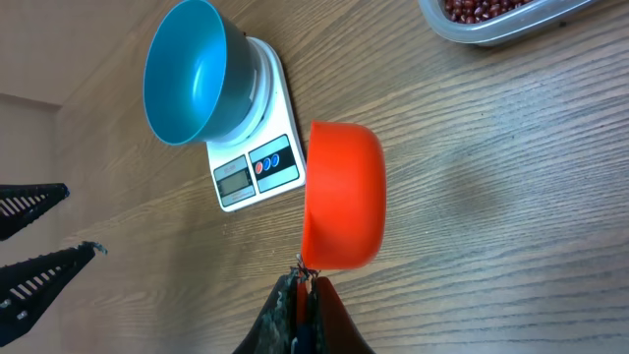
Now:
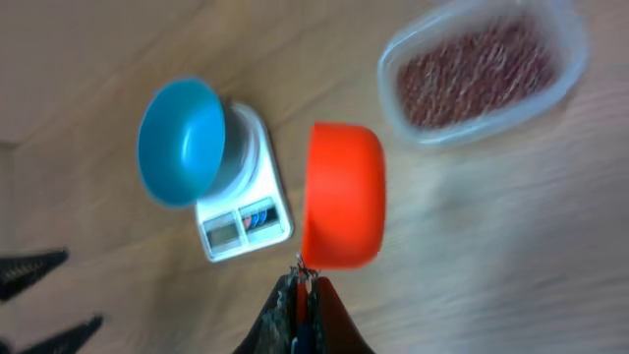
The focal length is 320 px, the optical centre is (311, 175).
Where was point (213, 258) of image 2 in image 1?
[226, 207]
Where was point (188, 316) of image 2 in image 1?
[203, 270]
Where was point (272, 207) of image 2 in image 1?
[286, 148]
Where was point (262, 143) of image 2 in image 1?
[276, 75]
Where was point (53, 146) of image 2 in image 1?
[86, 105]
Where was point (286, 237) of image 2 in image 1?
[300, 184]
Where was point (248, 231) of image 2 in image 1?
[259, 177]
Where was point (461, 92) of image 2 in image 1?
out of view
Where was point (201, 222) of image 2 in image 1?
[213, 168]
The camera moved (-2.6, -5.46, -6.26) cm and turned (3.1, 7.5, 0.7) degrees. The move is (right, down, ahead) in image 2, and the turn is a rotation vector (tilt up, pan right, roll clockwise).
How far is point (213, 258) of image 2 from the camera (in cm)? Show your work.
Match in image 1: (226, 207)
Lens distortion: small
Corrected for the turn = (226, 207) rotated by (-3.1, -7.5, -0.7) degrees = (179, 228)
Shift in x = 179 - 213 = -34 px
Pixels from centre = 179 - 311 = -132 px
Depth = (focal length * move right - pixels from centre * move ahead) / shift = (320 * (-2.6) - (-132) * (-6.26)) / (-34) = (-832 - 826.32) / (-34) = -1658.32 / (-34) = 48.8 cm
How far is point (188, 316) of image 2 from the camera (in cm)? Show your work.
Match in image 1: (203, 270)
Lens distortion: small
Corrected for the turn = (203, 270) rotated by (-3.1, -7.5, -0.7) degrees = (153, 297)
Shift in x = 153 - 188 = -35 px
Pixels from centre = 153 - 311 = -158 px
Depth = (focal length * move right - pixels from centre * move ahead) / shift = (320 * (-2.6) - (-158) * (-6.26)) / (-35) = (-832 - 989.08) / (-35) = -1821.08 / (-35) = 52.0 cm
